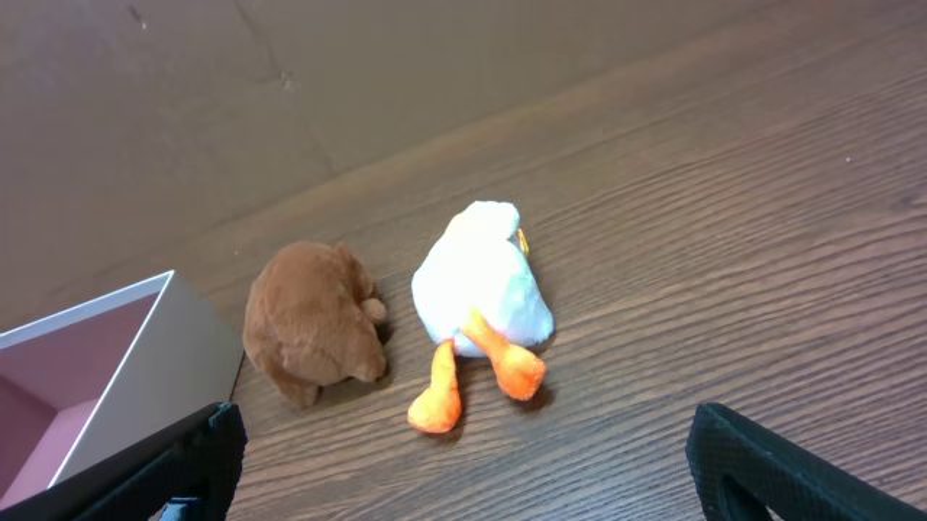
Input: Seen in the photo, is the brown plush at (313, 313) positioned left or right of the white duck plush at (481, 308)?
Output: left
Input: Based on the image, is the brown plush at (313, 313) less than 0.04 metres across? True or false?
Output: false
